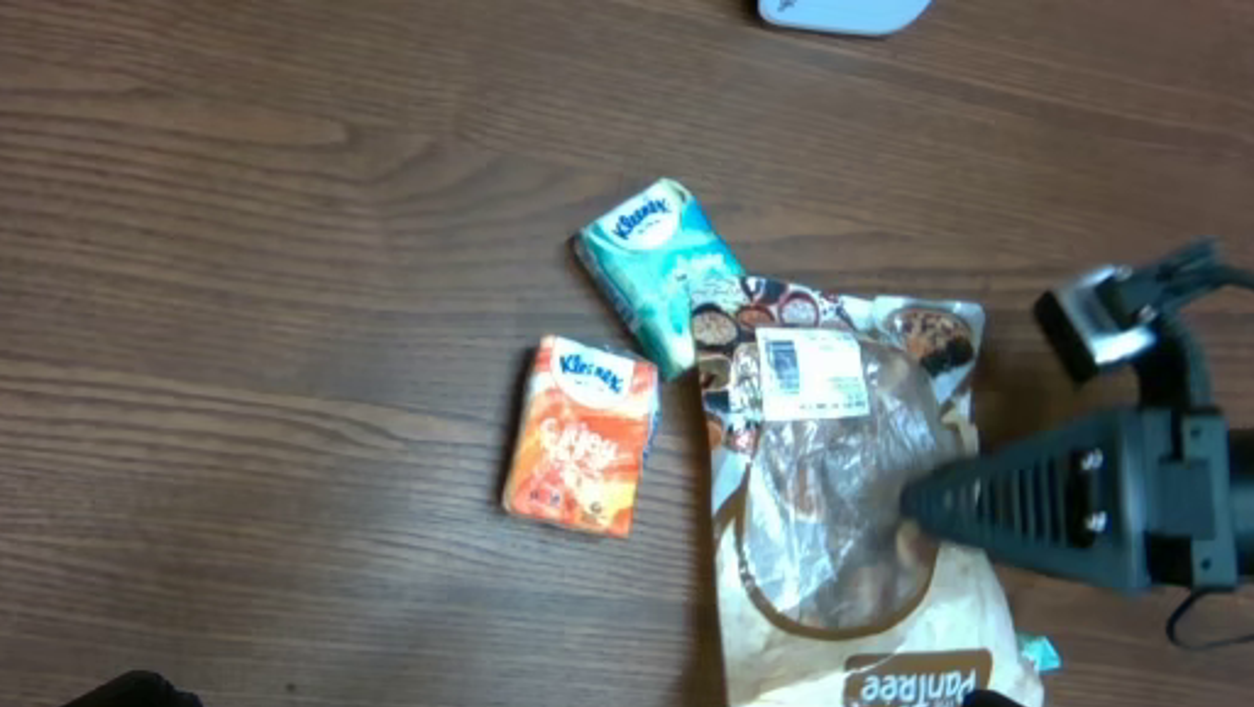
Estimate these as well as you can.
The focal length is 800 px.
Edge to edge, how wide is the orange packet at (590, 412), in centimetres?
About 5 centimetres.
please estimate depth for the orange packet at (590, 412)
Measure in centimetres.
32 centimetres from the camera.
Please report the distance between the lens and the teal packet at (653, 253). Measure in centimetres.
Roughly 34 centimetres from the viewpoint.
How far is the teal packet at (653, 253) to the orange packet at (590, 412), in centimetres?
They're about 8 centimetres apart.
